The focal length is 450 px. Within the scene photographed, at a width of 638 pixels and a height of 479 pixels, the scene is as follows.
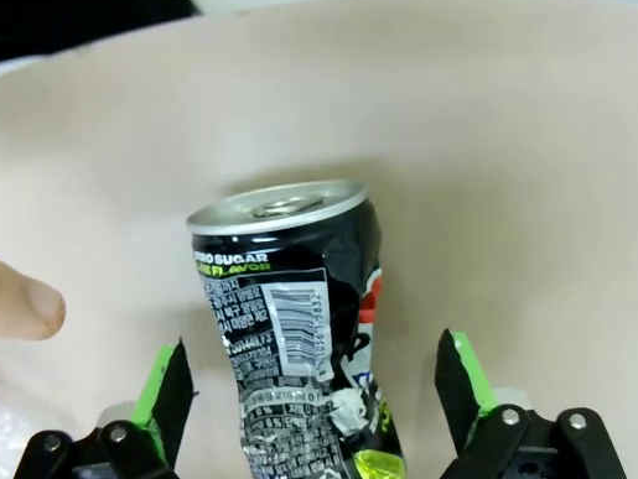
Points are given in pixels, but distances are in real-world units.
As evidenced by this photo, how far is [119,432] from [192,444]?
0.091 m

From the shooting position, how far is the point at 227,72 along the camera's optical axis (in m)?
0.136

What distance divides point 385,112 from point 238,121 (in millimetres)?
47

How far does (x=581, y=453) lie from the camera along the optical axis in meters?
0.078

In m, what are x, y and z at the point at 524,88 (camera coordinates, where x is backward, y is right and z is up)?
(-0.135, 0.069, 0.050)

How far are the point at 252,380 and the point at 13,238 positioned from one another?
113 mm

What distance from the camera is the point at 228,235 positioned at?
10.6 centimetres

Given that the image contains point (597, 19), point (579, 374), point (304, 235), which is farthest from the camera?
point (579, 374)

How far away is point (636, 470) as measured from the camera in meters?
0.176

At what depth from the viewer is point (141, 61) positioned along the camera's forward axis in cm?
13.5

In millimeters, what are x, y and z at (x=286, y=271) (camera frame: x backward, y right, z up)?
(-108, -8, -8)

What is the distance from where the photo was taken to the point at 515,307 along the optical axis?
0.153 m

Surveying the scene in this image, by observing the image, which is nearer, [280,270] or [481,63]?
[280,270]

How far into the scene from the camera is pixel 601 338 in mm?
156

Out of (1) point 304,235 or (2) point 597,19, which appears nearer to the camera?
(1) point 304,235

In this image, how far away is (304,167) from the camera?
0.143m
